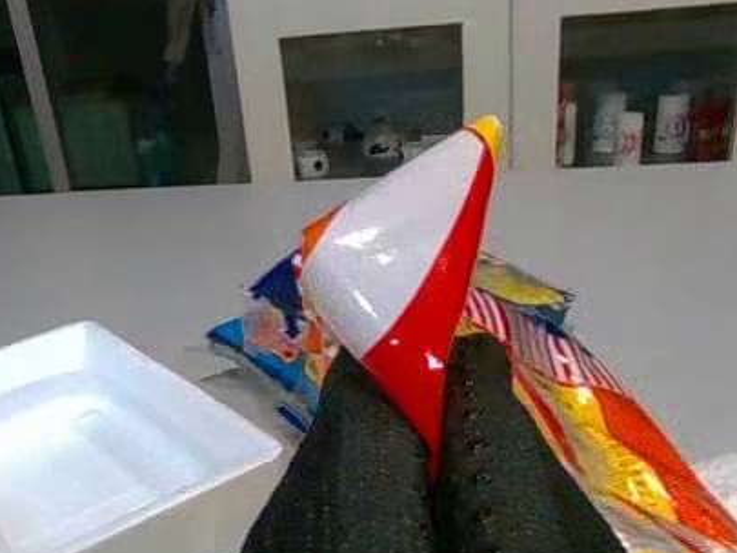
**What is the distance between the camera and point (388, 333)? I need it in centimeters. Answer in JSON.**
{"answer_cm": 7.5}

**Depth comparison between point (288, 51) and point (31, 401): which is farther? Answer in JSON.**
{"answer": "point (288, 51)"}

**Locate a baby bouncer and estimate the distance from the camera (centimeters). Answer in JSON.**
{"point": null, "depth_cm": null}

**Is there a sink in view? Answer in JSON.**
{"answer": false}

**Locate a red-and-white wrapper and estimate the distance from the camera (centimeters). Answer in JSON.**
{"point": [408, 271], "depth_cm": 7.7}

